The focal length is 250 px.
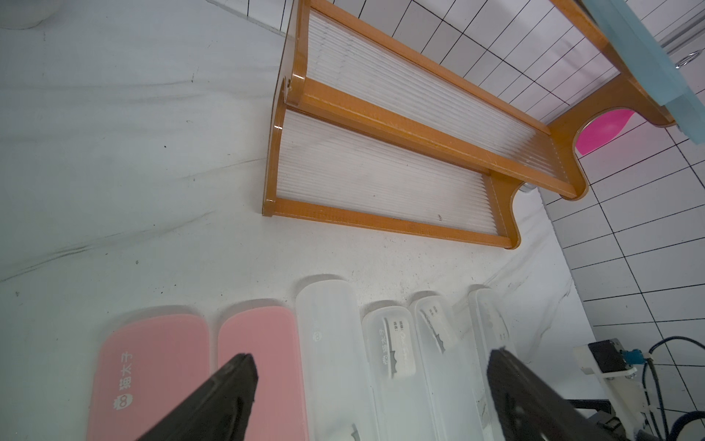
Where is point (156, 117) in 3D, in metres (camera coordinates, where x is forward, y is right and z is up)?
(0.291, -0.244, 0.115)

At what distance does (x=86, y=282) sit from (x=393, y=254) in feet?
1.11

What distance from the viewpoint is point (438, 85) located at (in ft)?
1.11

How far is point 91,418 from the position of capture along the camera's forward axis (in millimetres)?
184

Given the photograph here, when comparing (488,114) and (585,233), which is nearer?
(488,114)

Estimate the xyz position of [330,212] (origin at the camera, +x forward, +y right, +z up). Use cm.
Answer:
(33.4, -4.3, 1.1)

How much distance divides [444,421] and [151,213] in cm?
42.4

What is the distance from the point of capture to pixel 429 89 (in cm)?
32.5

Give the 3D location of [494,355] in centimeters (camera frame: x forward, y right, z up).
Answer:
(8.8, 4.7, -4.5)

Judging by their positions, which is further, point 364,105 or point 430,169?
point 430,169

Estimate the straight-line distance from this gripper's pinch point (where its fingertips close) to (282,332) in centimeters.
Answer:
19.9

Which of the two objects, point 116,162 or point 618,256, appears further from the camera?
point 618,256

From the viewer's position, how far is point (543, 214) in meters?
0.69

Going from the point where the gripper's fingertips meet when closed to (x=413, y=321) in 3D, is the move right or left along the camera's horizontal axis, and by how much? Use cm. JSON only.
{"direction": "right", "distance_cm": 7.4}

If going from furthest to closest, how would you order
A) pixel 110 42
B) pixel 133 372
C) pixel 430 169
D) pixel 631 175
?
pixel 631 175 → pixel 430 169 → pixel 110 42 → pixel 133 372

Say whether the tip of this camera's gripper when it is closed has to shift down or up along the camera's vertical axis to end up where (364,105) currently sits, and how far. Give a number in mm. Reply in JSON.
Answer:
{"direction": "up", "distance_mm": 155}

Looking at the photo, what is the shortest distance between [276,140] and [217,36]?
0.700ft

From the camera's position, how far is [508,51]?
549 millimetres

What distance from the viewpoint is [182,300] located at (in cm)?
24.2

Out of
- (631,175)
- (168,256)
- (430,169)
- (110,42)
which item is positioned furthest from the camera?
(631,175)

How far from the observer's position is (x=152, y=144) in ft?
0.92

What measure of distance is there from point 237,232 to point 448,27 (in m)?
0.53

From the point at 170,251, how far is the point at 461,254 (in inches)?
17.22

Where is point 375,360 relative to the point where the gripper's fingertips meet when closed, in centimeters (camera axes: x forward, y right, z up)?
(21.8, 1.5, -11.5)

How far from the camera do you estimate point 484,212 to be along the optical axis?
539 mm

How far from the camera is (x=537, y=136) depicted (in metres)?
0.43

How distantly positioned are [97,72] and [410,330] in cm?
48.2
